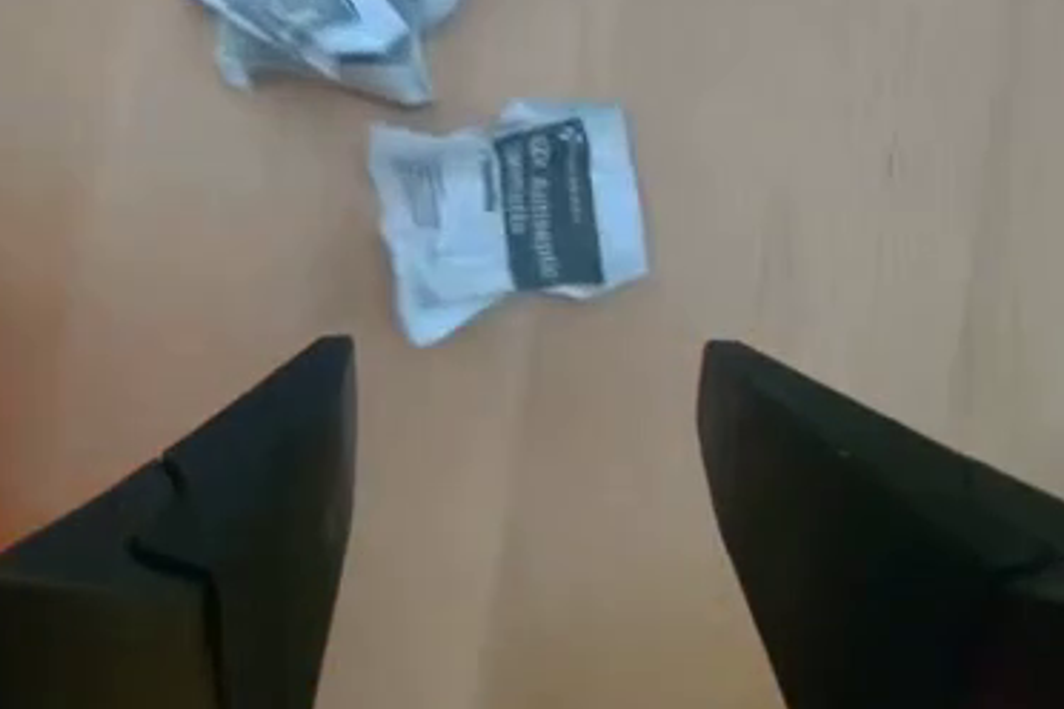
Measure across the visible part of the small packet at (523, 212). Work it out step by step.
Real size ~ 5.3 cm
Endpoints: (385, 238), (635, 192)
Size in pixels = sqrt((635 - 385)**2 + (238 - 192)**2) = 254 px
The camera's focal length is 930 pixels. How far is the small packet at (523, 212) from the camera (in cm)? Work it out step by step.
Depth = focal length * real size / size in pixels = 930 * 5.3 / 254 = 19.4 cm
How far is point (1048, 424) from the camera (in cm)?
20.3
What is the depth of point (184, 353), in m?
0.186
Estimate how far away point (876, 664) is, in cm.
7.1
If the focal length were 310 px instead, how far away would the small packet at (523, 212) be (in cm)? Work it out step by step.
Depth = focal length * real size / size in pixels = 310 * 5.3 / 254 = 6.5 cm
